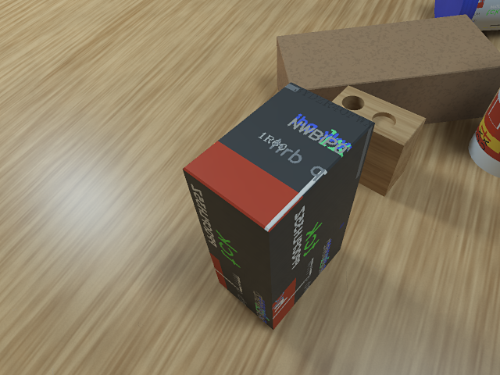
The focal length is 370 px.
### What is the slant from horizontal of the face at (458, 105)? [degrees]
about 90°

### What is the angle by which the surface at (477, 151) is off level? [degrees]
about 90°

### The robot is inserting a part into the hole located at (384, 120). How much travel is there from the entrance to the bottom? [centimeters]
about 0.4 cm

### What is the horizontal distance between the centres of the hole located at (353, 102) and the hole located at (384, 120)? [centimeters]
about 2.6 cm

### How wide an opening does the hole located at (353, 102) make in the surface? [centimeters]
about 1.6 cm

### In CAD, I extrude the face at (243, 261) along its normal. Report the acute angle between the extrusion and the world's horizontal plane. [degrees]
about 0°

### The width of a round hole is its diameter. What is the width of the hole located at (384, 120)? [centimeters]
about 1.6 cm

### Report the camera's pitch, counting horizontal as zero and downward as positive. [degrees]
about 53°

